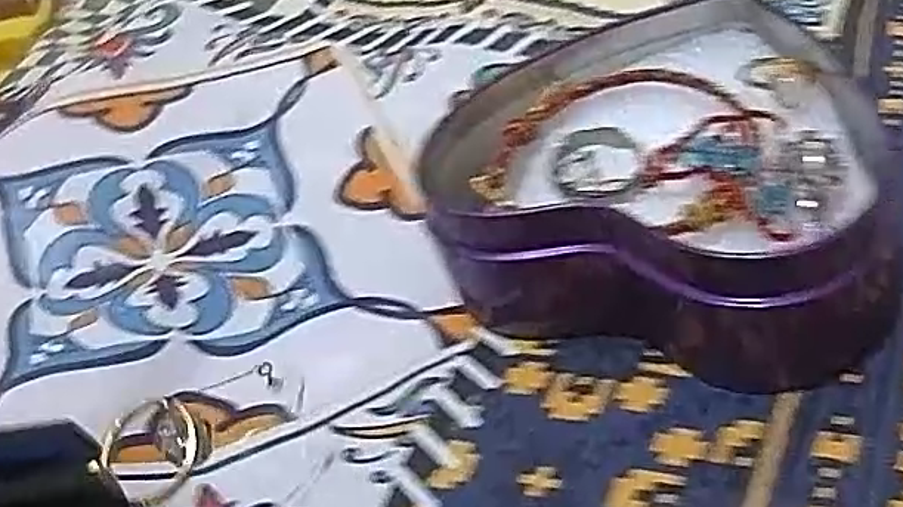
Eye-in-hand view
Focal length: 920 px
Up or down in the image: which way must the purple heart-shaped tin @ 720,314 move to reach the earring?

Down.

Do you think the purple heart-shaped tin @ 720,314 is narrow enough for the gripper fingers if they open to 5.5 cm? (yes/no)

No.

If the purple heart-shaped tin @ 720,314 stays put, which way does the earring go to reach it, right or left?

Right.

